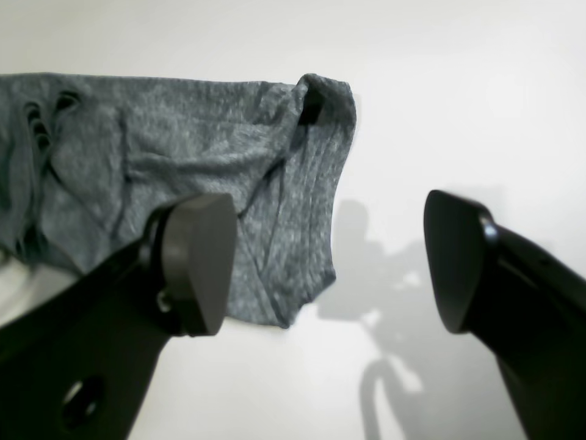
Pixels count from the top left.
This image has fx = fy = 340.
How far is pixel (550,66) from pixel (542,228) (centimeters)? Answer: 12.9 centimetres or so.
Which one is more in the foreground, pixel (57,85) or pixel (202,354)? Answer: Pixel (202,354), by the look of it.
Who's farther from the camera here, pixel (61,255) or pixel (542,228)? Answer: Pixel (61,255) is the farther one.
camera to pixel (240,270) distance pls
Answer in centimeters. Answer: Around 25.1 centimetres.
